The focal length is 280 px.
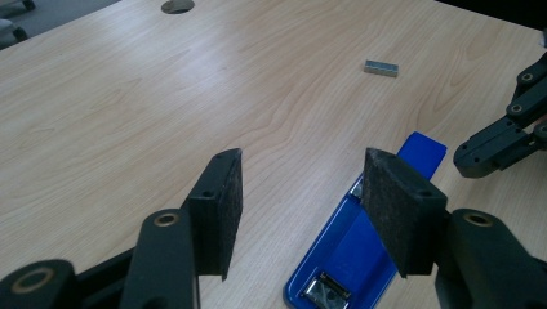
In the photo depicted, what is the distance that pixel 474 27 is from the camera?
363mm

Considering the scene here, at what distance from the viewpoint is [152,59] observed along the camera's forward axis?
336 millimetres

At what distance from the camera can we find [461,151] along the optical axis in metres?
0.178

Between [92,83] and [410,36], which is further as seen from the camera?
[410,36]

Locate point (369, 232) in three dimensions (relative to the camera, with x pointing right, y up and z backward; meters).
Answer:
(0.064, -0.052, -0.187)

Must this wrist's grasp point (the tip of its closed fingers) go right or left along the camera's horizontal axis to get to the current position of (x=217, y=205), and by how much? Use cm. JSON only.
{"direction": "left", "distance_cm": 2.4}

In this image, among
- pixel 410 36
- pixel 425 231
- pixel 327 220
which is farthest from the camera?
pixel 410 36

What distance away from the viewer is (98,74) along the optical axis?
1.054 feet

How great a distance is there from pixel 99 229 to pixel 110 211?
0.015 metres

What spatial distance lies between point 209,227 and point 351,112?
0.232 m

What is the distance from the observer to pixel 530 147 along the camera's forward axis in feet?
0.532

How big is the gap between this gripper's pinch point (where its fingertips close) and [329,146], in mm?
147

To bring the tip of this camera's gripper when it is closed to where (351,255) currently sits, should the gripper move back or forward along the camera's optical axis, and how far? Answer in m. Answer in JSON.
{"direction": "forward", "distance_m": 0.066}

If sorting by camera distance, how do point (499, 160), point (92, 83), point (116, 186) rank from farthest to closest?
point (92, 83)
point (116, 186)
point (499, 160)

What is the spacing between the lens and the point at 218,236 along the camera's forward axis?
0.075m

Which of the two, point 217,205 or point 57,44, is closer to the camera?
point 217,205

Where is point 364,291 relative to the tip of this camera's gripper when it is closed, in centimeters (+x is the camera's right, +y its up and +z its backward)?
(4.6, -7.7, -5.7)

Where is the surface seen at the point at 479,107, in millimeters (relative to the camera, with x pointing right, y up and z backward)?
(206, 47, -279)

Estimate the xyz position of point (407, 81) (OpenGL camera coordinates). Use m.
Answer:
(0.145, 0.080, -0.303)

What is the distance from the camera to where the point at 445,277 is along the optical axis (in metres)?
0.067

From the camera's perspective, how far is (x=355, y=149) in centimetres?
25.0

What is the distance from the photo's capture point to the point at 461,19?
1.231ft

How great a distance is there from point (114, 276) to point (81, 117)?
0.273m

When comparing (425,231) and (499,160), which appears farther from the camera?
(499,160)

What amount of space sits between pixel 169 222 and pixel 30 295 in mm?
27

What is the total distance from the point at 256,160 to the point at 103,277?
18.6 centimetres

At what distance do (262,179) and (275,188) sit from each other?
0.014 meters
